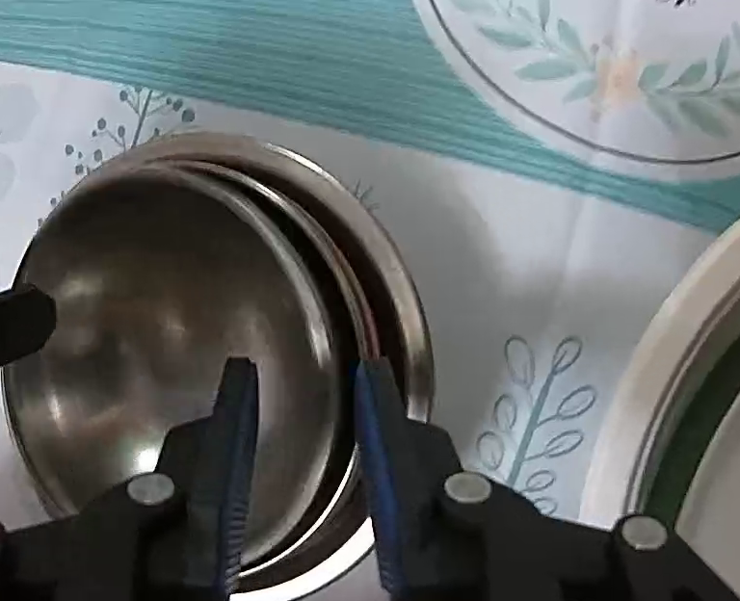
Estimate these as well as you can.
Input: Depth order question: does the spot at pixel <91, 134> come after the spot at pixel <738, 483> going away from the camera?
Options: Yes | No
Output: Yes
Input: Is the spot at pixel <6, 92> farther from the camera than the spot at pixel <707, 179>?
Options: No | Yes
Output: Yes
Input: What's the camera depth reading for the spot at pixel <549, 471>?
Options: 10.8 cm | 19.5 cm
Output: 19.5 cm
Input: distance camera the spot at pixel <336, 120>
Options: 3.1 cm | 11.4 cm | 21.7 cm | 5.9 cm
Output: 21.7 cm
Input: What depth does the camera see the spot at pixel <602, 424> at?
Options: 19.2 cm | 37.4 cm
Output: 19.2 cm
